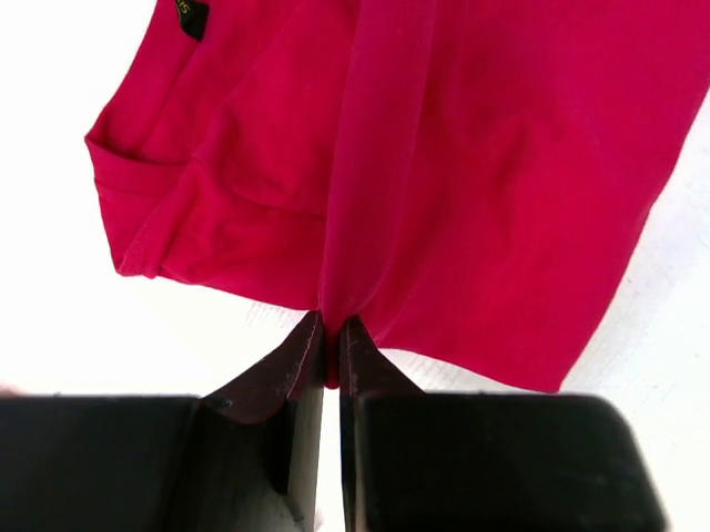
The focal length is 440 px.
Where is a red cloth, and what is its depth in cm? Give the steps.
Position in the image: (442, 171)
Edge pixels: (100, 195), (657, 195)
Size in the image = 657 - 100 = 557 px
True size ≈ 27.2 cm
Depth = focal length * true size / size in the image = 440 * 27.2 / 557 = 21.5 cm
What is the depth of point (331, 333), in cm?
14.0
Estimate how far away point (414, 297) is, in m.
0.219
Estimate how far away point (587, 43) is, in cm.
19.1
